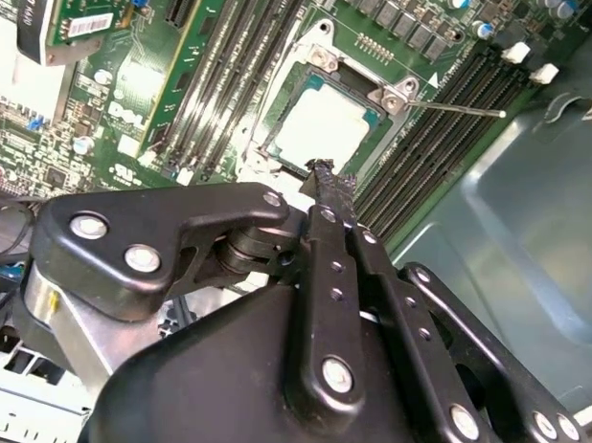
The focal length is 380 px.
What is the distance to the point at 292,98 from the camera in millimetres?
210

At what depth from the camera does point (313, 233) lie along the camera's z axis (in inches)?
4.17

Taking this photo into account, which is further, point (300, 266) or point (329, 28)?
point (329, 28)

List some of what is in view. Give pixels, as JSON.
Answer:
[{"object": "thin bright wire lever", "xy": [459, 109]}]

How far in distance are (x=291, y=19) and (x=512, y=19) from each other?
0.366 ft

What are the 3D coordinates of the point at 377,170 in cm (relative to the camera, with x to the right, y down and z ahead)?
(5.1, -3.1, 23.5)

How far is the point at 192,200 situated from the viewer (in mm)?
94

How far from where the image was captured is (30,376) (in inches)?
9.17

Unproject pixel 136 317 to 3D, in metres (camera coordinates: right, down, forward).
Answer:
(-0.029, 0.018, 0.069)

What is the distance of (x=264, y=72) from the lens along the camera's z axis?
204 mm

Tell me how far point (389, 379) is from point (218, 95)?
0.178 m

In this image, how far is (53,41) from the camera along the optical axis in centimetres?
13.5

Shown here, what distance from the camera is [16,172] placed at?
241 millimetres

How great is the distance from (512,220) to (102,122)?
0.232 metres

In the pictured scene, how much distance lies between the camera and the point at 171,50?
0.200 m

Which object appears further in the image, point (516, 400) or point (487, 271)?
point (487, 271)

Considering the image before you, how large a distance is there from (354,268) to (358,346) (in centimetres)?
3.0
